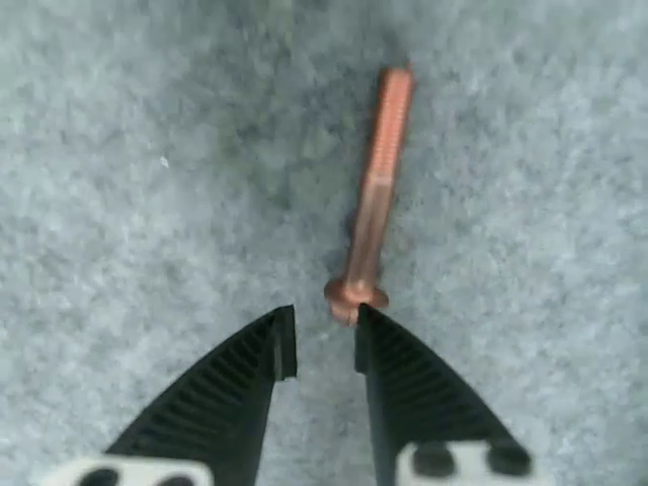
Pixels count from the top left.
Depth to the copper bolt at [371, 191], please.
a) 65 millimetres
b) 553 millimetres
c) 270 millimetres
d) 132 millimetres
d

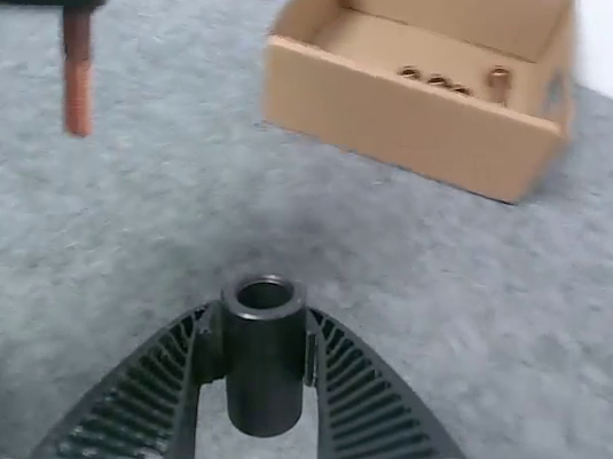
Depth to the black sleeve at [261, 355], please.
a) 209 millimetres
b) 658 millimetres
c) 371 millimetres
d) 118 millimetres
d

